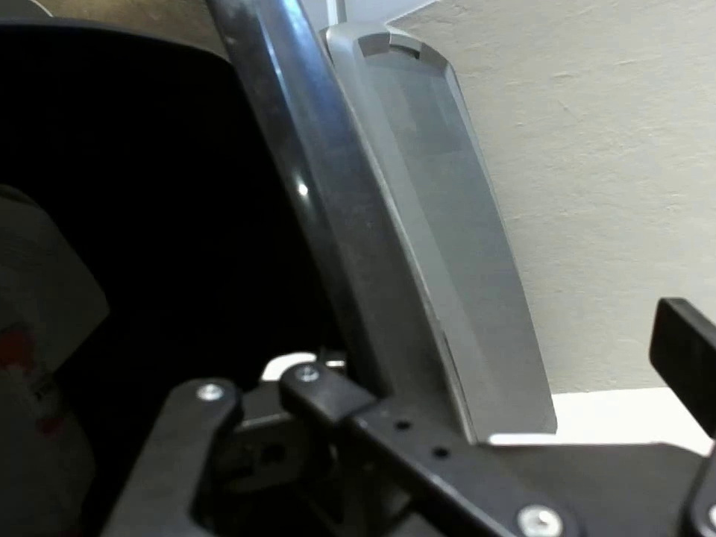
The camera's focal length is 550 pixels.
Check if the pale wall at (673, 187) is closer to camera than point (124, 503).
A. Yes
B. No

B. No

Tell me whether point (386, 99) is closer to the camera than point (199, 428).
A. No
B. Yes

A. No

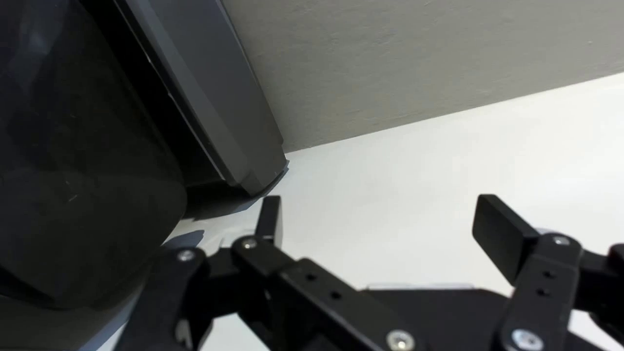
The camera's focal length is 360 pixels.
Check if point (249, 68) is closer to camera than the lid at (82, 165).
A. Yes
B. No

B. No

Tell me whether point (591, 190) is closer to the camera than point (231, 48).
A. Yes
B. No

A. Yes

